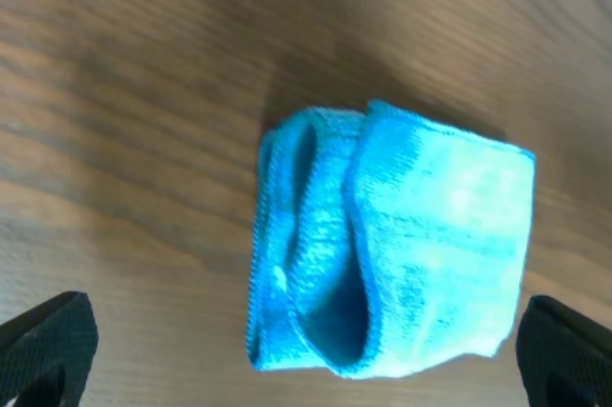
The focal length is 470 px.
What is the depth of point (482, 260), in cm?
22.1
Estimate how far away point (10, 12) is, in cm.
17.1
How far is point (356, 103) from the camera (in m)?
0.241
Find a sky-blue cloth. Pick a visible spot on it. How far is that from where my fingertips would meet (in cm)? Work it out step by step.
Where the fingertips would meet: at (298, 317), depth ≈ 9.5 cm
Sky-blue cloth: at (392, 224), depth ≈ 19.7 cm
Ahead = object depth − fingertip depth = 19.7 − 9.5 = 10.2 cm
Right of the fingertips ≈ 3.9 cm
Down from the fingertips ≈ -0.3 cm
Distance = √(ahead² + right² + down²) = √(10.2² + 3.9² + (-0.3)²) = 10.9 cm
